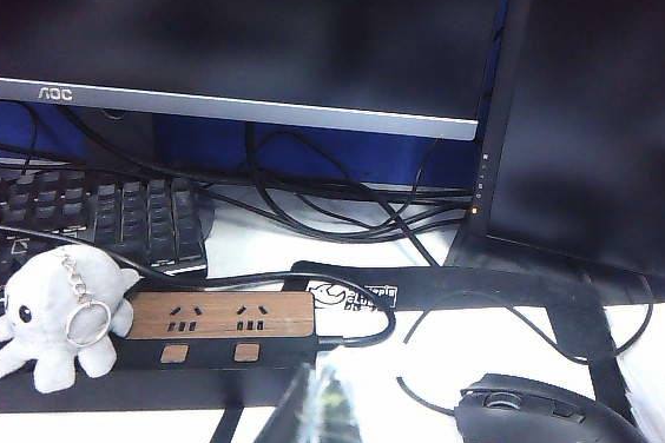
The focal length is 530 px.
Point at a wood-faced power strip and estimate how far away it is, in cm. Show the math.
Position in the image: (224, 315)
Edge pixels: (148, 291), (150, 409)
Span in the image = sqrt((150 - 148)**2 + (409 - 291)**2) = 118 px
Physical span ~ 7.7 cm
Distance = focal length * physical span / span in the image = 530 * 7.7 / 118 = 34.6 cm
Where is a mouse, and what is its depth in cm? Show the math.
Position in the image: (537, 411)
Edge pixels: (454, 409), (612, 409)
Span in the image = 612 - 454 = 158 px
Physical span ~ 9.0 cm
Distance = focal length * physical span / span in the image = 530 * 9.0 / 158 = 30.2 cm
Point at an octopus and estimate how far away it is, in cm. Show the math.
Position in the image: (57, 332)
Edge pixels: (5, 298), (111, 340)
Span in the image = sqrt((111 - 5)**2 + (340 - 298)**2) = 114 px
Physical span ~ 6.0 cm
Distance = focal length * physical span / span in the image = 530 * 6.0 / 114 = 27.9 cm
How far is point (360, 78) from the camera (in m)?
0.391
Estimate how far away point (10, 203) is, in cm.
41.7
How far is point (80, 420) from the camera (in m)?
0.309
